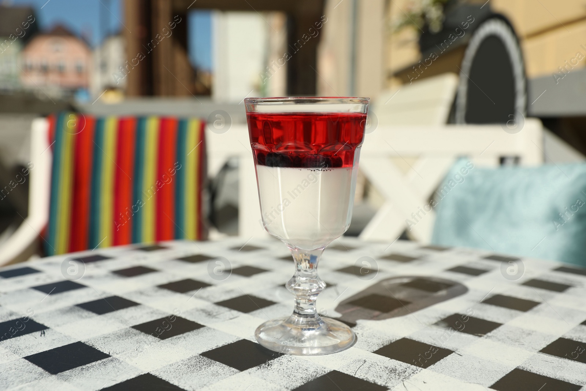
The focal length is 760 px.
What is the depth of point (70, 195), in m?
1.914
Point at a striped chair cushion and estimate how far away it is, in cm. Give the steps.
Pixel: (125, 180)
Edges: (51, 194), (204, 166)
Size in pixels = √((204 − 51)² + (194 − 166)²) = 156 px
Real size ≈ 40.0 cm
Distance from the camera = focal length × real size ÷ size in pixels = 760 × 40.0 ÷ 156 = 194.9 cm
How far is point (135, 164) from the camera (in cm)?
195.9
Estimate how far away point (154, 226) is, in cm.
197.4
